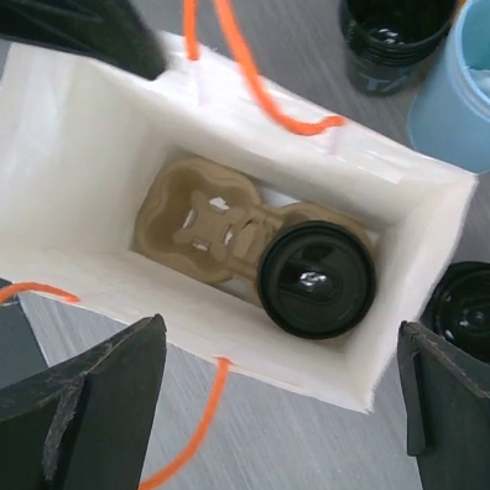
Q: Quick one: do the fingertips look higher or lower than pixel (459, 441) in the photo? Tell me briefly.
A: In the photo, the fingertips appear higher than pixel (459, 441).
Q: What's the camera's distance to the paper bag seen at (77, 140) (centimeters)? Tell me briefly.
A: About 28.2 cm from the camera.
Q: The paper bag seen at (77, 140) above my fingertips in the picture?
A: Yes.
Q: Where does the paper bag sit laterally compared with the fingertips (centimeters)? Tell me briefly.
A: Something like 12.2 cm to the left.
